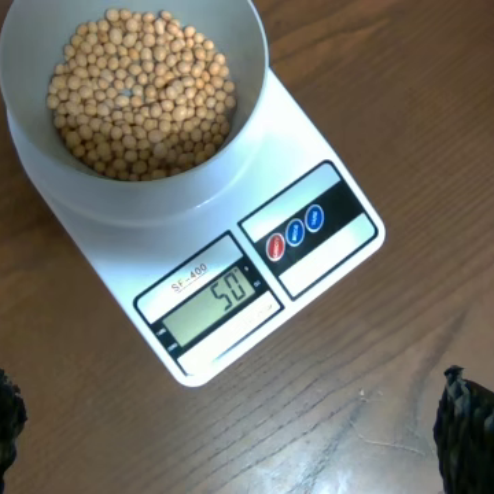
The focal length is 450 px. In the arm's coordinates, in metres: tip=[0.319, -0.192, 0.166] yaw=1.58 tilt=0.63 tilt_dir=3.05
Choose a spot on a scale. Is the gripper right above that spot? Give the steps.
Scale: at (218, 244)
Where the gripper would land: (209, 355)
Error right in the picture ≈ 0.005 m
Error up in the picture ≈ 0.061 m
Picture right, in the arm's axes = (cos(yaw), sin(yaw)) = (cos(1.58), sin(1.58)) = (-0.009, 1.000)
Picture up, in the arm's axes = (-sin(yaw), cos(yaw)) = (-1.000, -0.009)
Move = error right × picture right + error up × picture up = 0.005 × (-0.009, 1.000) + 0.061 × (-1.000, -0.009) = (-0.061, 0.004) m
Goal = tip + move = (0.319, -0.192) + (-0.061, 0.004) = (0.258, -0.188) m
Distance to move = √((-0.061)² + 0.004²) = 0.061 m
Lined up (within 0.02 m)? 0.061 ≥ 0.02, so no
